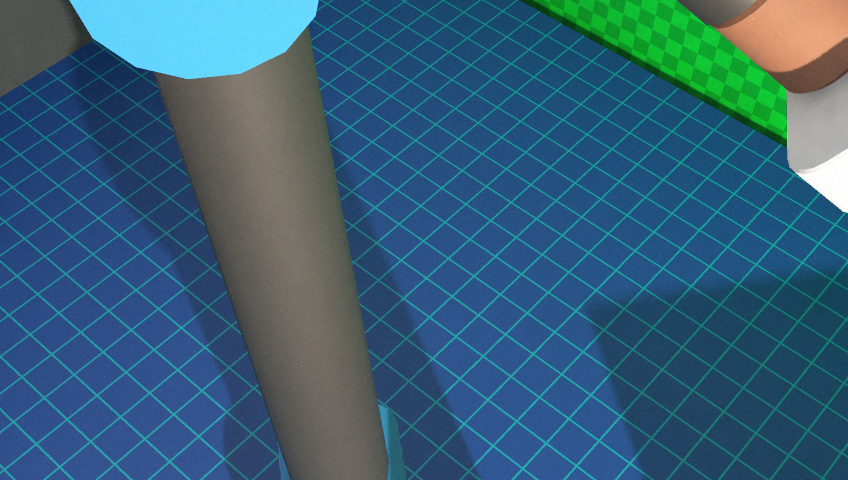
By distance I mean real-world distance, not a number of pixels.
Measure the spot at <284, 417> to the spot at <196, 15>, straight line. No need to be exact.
8 inches
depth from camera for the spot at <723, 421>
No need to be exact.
27 inches
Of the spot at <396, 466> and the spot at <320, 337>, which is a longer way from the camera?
the spot at <396, 466>
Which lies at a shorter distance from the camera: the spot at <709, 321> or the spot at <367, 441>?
the spot at <367, 441>
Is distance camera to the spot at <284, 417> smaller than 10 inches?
no
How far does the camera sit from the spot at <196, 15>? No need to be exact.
11 inches
